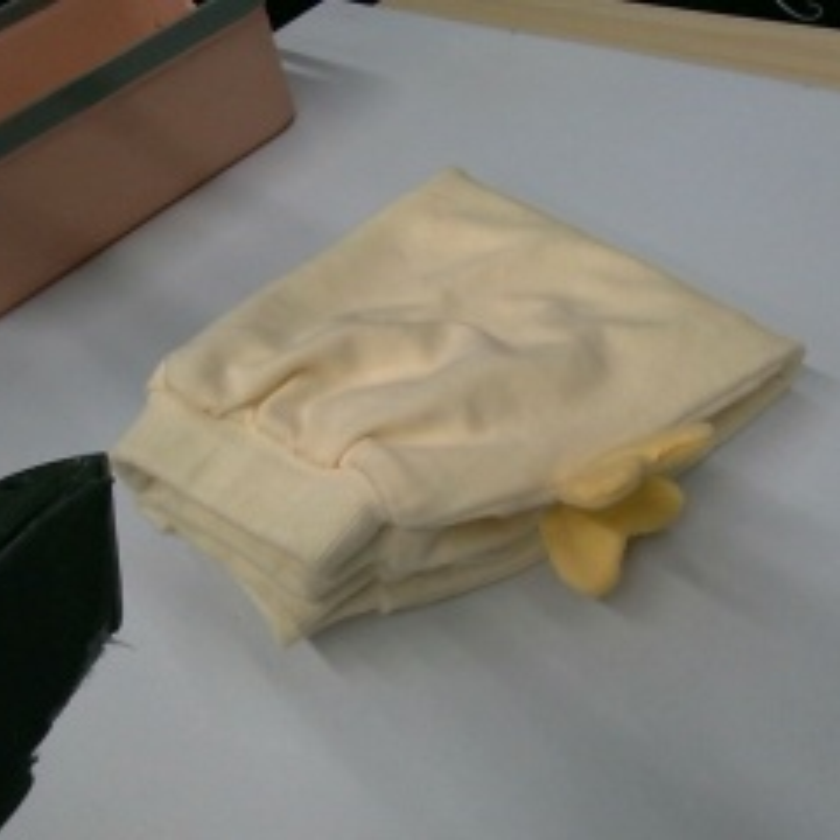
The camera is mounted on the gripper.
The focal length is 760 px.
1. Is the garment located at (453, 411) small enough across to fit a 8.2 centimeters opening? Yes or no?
No.
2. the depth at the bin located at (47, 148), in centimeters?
39.1
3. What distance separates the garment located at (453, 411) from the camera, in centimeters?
21.8
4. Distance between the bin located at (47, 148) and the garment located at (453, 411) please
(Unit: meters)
0.298
